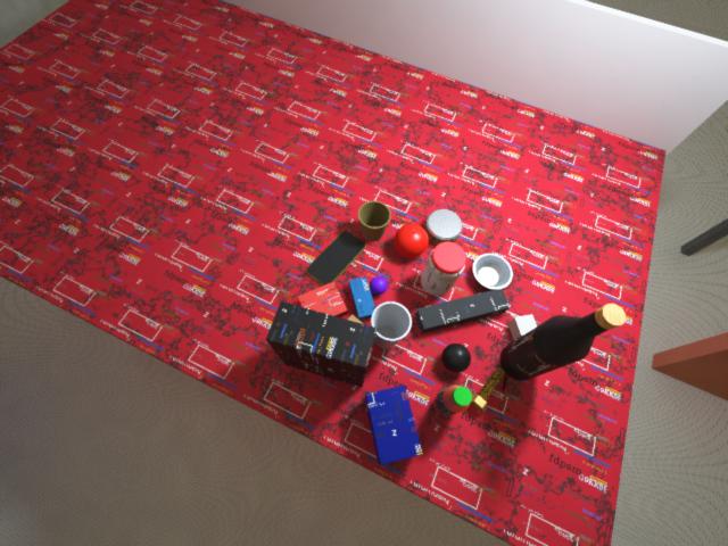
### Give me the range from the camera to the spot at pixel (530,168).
972 millimeters.

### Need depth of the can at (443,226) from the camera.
844 millimeters.

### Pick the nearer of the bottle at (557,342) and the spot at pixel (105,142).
The bottle at (557,342).

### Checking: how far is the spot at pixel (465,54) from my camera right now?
1033 millimeters.

